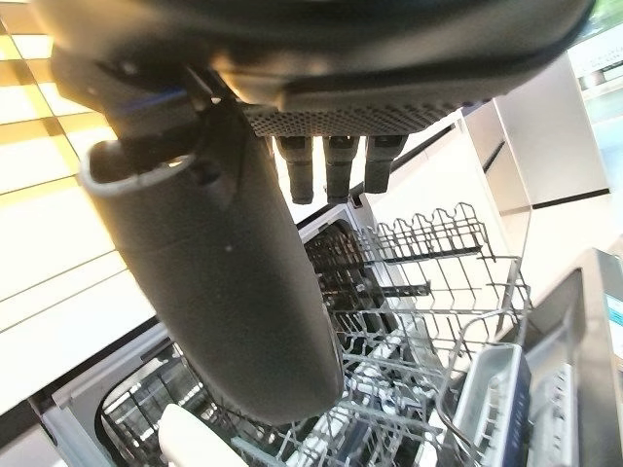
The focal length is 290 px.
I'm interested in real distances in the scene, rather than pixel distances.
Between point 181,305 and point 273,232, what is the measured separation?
0.025m

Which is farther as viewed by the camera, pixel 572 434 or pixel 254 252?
pixel 572 434

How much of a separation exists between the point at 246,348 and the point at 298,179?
4.04 inches

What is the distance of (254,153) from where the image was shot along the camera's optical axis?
0.204 feet

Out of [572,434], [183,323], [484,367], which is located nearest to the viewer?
[183,323]

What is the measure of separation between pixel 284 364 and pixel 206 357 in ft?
0.063

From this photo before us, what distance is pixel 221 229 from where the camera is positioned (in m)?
0.056

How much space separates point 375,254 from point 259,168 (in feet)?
1.758

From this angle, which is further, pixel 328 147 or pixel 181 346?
pixel 328 147

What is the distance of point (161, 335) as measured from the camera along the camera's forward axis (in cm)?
33.1

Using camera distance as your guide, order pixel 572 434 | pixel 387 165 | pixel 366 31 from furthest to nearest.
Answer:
1. pixel 572 434
2. pixel 387 165
3. pixel 366 31

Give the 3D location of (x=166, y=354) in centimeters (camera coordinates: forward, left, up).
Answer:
(33.5, 15.9, -12.7)

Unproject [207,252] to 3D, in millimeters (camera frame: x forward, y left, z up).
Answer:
(56, 19, -2)

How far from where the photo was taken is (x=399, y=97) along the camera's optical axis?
6.3cm

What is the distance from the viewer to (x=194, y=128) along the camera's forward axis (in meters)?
0.051

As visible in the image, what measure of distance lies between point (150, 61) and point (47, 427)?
0.352m

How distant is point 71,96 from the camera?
4.5 centimetres

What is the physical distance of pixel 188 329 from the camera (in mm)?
67

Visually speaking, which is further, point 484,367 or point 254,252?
point 484,367

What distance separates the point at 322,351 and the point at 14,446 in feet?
0.990

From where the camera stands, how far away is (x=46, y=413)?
0.258 m

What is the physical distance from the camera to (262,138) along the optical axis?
0.099 m

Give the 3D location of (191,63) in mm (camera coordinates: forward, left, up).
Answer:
(46, 18, 28)
